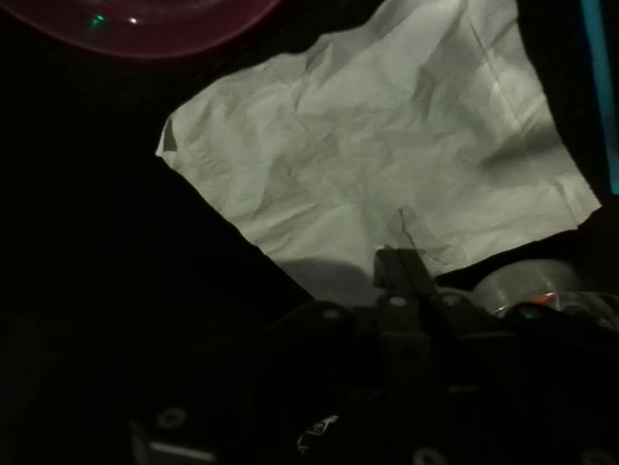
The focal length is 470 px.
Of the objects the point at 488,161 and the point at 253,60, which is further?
the point at 488,161

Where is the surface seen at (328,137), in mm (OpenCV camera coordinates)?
(11, -54, 268)

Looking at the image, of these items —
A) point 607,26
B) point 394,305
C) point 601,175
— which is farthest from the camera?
point 601,175

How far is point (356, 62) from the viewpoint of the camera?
0.24m

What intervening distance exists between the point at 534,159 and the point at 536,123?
24 mm

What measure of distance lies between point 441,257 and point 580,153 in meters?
0.11

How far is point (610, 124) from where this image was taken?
0.26 meters

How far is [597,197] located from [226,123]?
230mm

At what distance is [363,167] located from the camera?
28.1cm

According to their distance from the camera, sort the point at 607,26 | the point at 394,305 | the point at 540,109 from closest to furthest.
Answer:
the point at 394,305, the point at 607,26, the point at 540,109

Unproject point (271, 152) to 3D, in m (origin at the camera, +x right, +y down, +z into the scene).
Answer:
(-0.022, -0.046, 0.275)

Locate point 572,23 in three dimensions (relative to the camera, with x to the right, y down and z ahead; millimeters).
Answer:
(125, -99, 225)

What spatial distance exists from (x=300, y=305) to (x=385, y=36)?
21.4 cm

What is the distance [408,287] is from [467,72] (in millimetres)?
147

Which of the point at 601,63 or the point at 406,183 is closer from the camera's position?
the point at 601,63

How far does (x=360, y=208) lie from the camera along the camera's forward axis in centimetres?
30.1

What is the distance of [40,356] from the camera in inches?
17.08

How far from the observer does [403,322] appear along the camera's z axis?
11.8cm

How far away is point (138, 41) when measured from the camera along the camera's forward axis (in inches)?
8.75

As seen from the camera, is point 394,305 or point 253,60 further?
point 253,60

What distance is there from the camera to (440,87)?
0.24 m

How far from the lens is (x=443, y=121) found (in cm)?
25.2

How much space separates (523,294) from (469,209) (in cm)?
5.9
